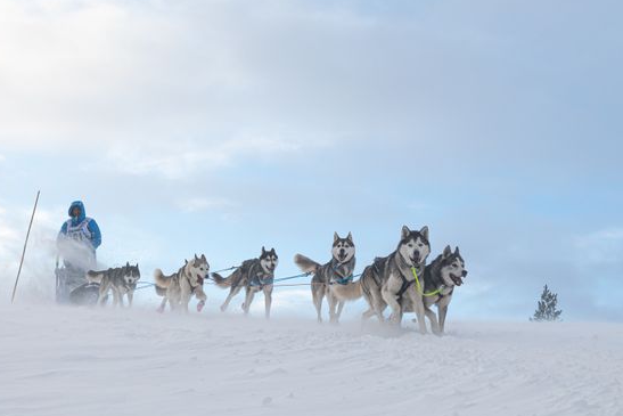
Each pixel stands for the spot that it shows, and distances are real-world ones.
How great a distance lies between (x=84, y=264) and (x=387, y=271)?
23.6 ft

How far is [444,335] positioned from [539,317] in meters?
19.2

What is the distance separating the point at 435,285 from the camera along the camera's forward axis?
10307 millimetres

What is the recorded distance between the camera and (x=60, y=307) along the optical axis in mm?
13164

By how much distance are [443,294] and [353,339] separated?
211cm

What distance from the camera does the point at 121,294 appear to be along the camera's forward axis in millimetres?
15492

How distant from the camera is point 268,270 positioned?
14164 mm

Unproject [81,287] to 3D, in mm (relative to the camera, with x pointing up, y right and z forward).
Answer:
(-1522, -4384, 15365)

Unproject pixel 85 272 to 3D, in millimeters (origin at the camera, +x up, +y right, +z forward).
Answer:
(-1241, -4301, 15388)

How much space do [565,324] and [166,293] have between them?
7.24 meters

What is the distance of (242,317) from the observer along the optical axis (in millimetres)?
13220

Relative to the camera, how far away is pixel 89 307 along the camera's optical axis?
13.8m

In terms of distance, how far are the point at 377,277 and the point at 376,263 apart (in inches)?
8.7

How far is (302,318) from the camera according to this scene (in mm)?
13557

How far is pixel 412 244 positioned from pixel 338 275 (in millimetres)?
2661

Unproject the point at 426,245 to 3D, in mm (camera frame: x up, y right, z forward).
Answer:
(-480, 1460, 10324)

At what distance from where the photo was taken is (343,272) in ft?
42.0

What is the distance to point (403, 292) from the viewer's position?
34.2 ft
